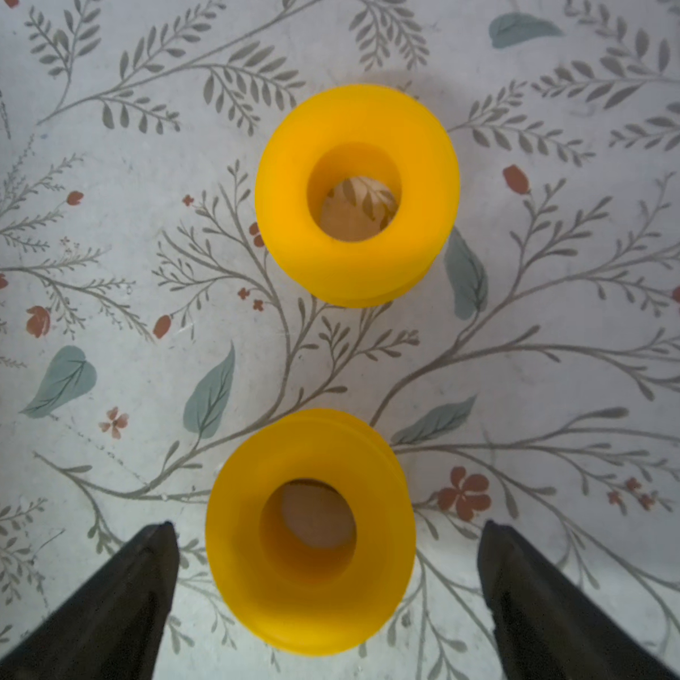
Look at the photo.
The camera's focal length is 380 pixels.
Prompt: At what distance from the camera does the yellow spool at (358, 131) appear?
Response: Around 109 millimetres.

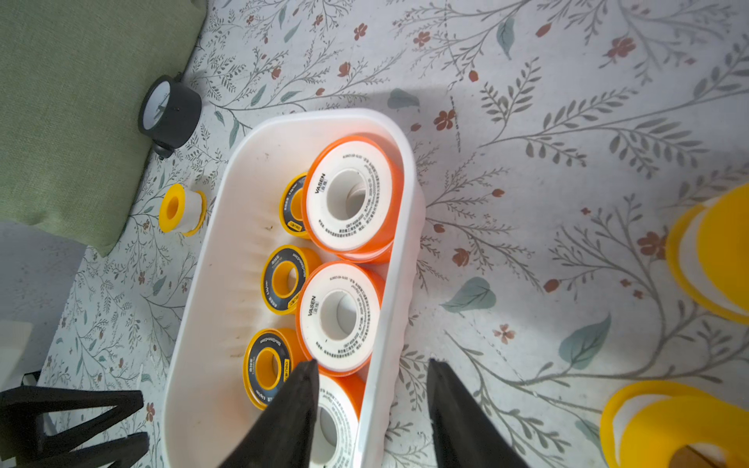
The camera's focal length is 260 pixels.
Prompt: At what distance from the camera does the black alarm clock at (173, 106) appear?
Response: Around 357 millimetres.

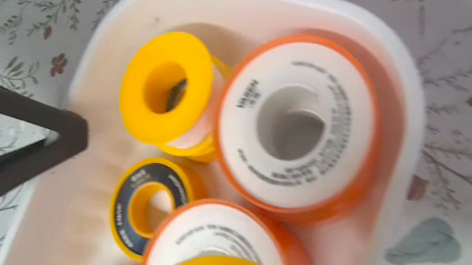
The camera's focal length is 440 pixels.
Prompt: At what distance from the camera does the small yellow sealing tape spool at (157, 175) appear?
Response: Around 238 millimetres.

